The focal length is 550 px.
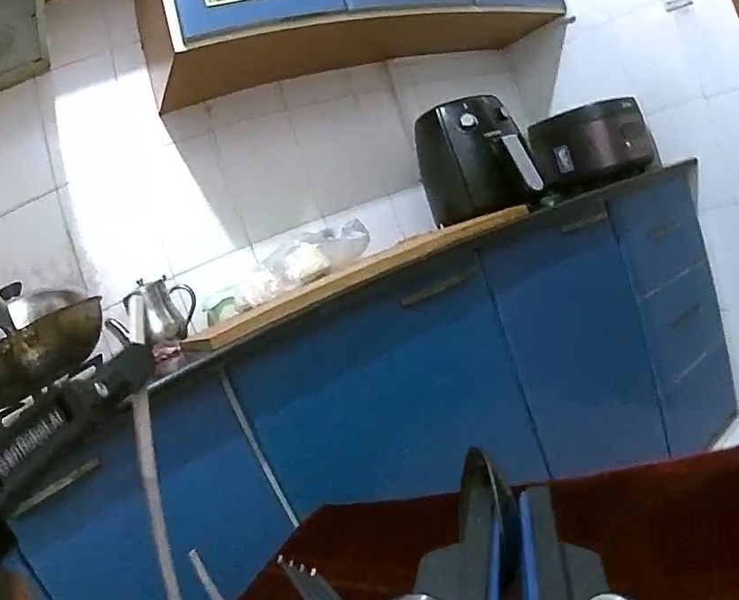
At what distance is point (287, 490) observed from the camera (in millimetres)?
739

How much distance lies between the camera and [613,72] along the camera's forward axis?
4.387ft

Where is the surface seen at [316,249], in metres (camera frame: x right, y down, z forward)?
(-0.101, -0.094, 1.024)

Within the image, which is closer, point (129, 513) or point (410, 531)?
point (410, 531)

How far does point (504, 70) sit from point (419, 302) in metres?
1.123

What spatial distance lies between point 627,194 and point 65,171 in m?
1.268

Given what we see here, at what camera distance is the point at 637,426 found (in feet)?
3.586

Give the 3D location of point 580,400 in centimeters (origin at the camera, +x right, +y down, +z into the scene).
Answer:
(41.6, 19.7, 101.0)

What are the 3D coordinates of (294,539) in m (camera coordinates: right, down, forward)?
(-0.086, 0.237, 0.517)

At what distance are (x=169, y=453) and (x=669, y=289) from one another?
44.66 inches

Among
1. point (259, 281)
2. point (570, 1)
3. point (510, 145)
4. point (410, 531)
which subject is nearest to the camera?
point (410, 531)

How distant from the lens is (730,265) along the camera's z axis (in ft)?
4.028

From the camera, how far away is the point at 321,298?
762 mm

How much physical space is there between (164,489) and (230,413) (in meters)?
0.138

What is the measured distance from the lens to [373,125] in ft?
4.648

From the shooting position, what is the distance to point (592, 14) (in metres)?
1.314

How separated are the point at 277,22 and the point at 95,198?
20.88 inches

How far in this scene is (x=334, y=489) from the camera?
0.771 metres

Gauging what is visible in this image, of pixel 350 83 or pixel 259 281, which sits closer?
pixel 259 281

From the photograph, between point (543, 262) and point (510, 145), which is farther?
point (510, 145)

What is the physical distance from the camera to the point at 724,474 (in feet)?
1.050

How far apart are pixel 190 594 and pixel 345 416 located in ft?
1.144

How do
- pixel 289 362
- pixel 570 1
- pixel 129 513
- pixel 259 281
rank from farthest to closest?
pixel 570 1 → pixel 259 281 → pixel 289 362 → pixel 129 513
